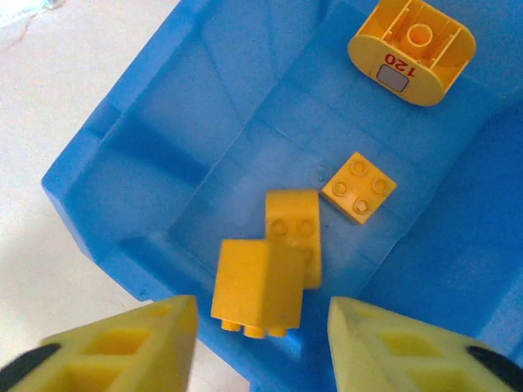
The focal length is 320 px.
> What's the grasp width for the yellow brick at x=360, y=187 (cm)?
Something like 3.1 centimeters.
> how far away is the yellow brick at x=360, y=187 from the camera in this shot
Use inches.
Estimated at 7.4 inches.
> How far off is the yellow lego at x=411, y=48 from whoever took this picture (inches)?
6.8 inches from the camera.
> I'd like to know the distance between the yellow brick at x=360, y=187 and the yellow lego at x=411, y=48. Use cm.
It's about 8.0 centimeters.
